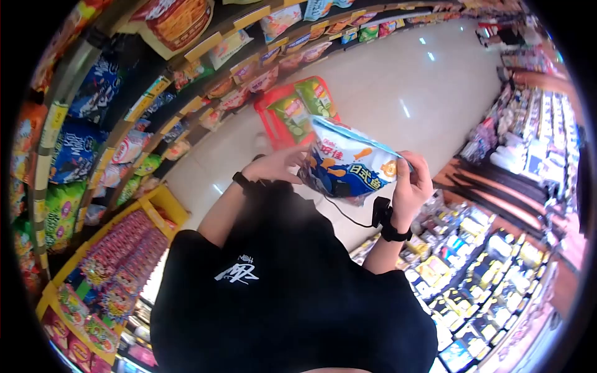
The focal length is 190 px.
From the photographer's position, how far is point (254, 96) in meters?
1.050

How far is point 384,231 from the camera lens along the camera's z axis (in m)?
0.352

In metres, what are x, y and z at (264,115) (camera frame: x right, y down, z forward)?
(-0.212, -0.427, 1.028)

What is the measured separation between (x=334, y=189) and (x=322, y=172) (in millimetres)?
42

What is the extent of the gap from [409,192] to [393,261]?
176mm

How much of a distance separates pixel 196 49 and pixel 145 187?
98.8 centimetres

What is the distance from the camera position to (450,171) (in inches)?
55.17

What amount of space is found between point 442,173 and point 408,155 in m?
1.650

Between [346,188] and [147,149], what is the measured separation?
0.681 meters

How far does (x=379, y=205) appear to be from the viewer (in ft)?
1.210

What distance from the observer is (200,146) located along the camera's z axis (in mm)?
1087

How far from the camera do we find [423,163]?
25.4cm

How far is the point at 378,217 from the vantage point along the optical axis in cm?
37.5

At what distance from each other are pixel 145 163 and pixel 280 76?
2.850 ft

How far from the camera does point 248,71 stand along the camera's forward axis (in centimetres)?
65.4

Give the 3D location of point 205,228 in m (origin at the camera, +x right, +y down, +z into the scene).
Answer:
(-0.195, 0.079, 0.350)

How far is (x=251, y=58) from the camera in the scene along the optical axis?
1.781ft

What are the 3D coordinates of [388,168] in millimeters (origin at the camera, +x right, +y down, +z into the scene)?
(138, -34, 280)
